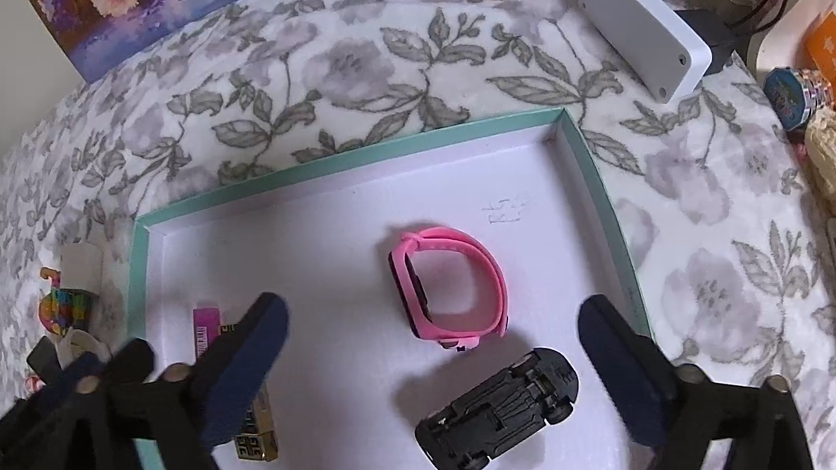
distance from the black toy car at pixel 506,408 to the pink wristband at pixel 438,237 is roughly 8.8 cm
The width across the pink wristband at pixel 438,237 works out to 4.9 cm.
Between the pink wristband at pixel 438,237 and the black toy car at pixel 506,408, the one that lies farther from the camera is the pink wristband.
